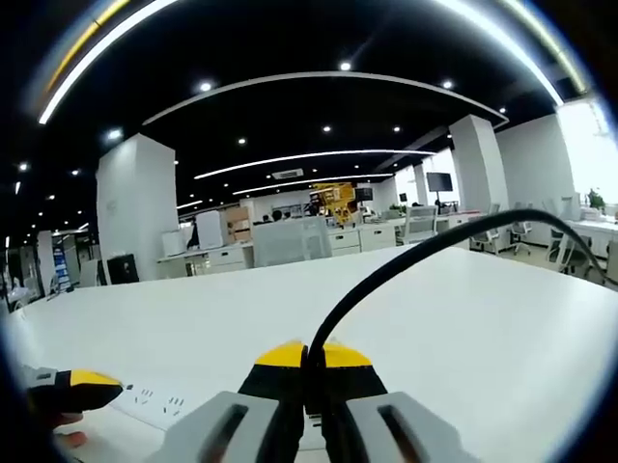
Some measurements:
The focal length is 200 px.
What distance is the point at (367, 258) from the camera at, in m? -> 0.61 m.
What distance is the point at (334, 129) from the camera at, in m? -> 3.72 m.
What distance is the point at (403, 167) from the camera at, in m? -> 4.84 m.
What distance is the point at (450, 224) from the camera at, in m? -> 2.09 m.
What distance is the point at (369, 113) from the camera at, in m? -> 3.08 m.
